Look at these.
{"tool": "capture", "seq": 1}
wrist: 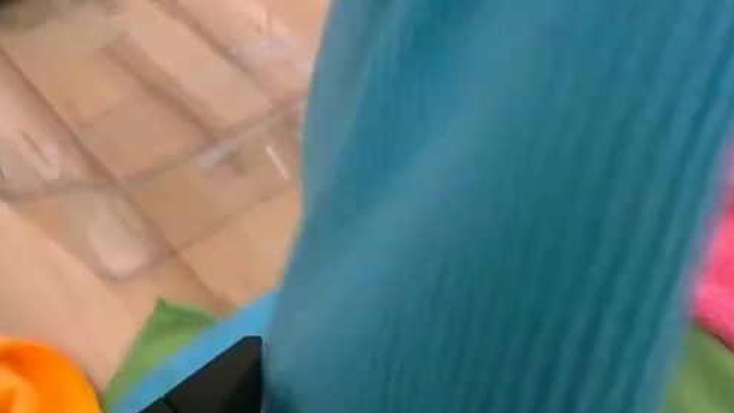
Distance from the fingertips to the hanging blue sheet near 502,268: 5 centimetres.
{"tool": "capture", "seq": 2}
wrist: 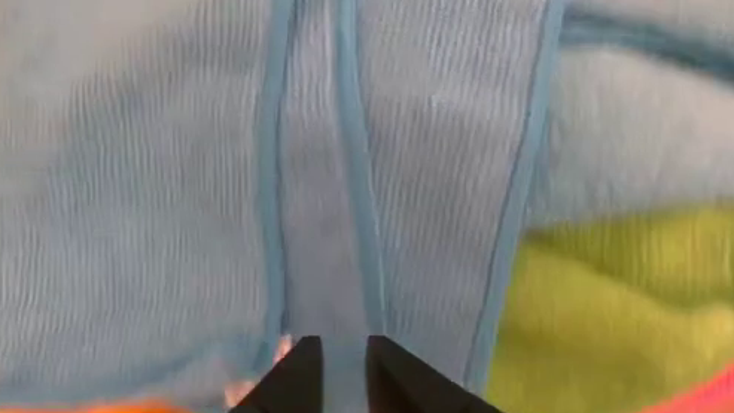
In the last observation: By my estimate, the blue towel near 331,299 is 12 centimetres from the camera.
